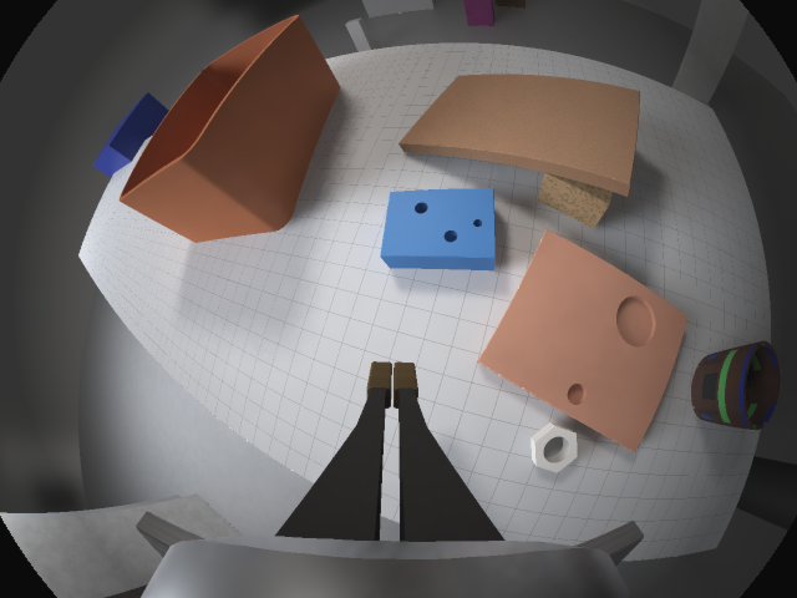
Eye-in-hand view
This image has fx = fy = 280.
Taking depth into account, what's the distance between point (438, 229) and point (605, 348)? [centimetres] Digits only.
13
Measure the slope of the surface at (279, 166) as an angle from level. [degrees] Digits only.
90
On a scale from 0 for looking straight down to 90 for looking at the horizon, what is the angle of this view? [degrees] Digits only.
22
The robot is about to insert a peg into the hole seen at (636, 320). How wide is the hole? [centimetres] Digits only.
3
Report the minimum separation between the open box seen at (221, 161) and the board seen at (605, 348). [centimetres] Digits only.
20
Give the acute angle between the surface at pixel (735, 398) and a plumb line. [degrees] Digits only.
0
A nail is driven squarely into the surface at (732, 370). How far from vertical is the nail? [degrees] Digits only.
89
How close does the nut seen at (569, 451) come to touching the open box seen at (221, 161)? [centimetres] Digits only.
26
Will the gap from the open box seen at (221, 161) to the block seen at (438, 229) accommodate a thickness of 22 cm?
No
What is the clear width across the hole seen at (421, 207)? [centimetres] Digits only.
1
